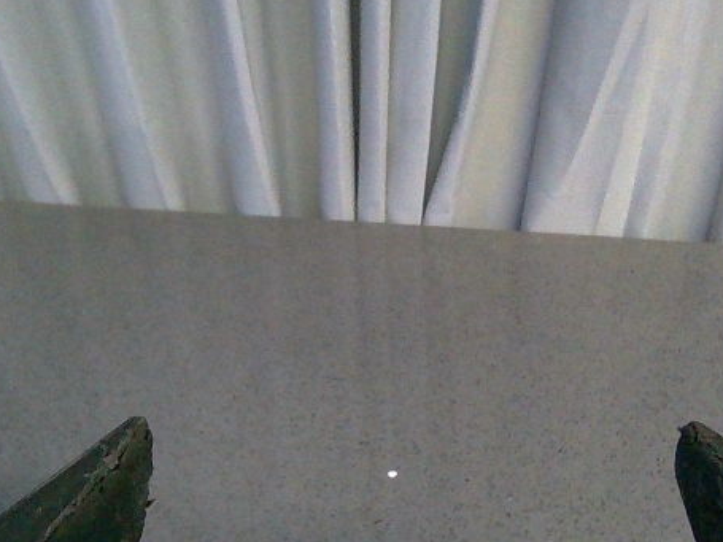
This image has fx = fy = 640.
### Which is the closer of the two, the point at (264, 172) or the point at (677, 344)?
the point at (677, 344)

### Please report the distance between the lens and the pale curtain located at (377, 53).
around 584 mm

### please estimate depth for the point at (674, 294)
around 555 mm

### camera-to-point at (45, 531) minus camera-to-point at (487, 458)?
around -329 mm

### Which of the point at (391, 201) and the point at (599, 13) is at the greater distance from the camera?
the point at (391, 201)

